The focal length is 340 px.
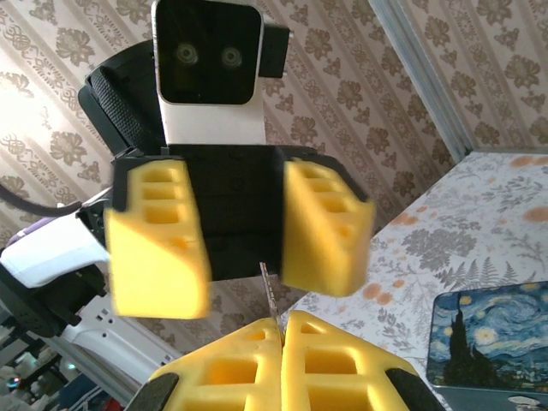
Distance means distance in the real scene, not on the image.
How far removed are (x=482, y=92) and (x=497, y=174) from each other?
0.186 meters

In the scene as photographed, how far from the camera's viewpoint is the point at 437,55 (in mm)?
758

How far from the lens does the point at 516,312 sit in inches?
14.03

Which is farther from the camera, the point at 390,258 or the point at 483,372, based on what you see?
the point at 390,258

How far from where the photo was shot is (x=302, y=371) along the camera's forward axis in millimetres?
64

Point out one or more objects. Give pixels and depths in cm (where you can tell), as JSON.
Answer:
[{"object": "thin silver key", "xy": [269, 287]}, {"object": "starry-night painting", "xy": [488, 338], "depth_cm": 35.3}]

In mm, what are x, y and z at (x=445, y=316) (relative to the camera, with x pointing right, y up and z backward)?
(208, -136, -406)

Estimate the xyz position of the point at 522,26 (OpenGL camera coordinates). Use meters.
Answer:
(0.427, 0.309, -0.574)

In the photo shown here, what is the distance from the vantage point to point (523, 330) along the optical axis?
337 millimetres

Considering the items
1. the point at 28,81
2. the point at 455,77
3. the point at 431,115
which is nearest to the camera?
the point at 28,81

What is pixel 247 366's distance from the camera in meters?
0.072

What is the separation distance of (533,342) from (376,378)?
0.366 m

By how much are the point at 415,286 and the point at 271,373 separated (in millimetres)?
581

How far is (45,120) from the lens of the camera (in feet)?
2.143

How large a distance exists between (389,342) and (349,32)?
2.161ft

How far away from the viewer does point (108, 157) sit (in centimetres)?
69.1

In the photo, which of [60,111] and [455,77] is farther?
[455,77]

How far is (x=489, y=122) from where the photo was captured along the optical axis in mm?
761
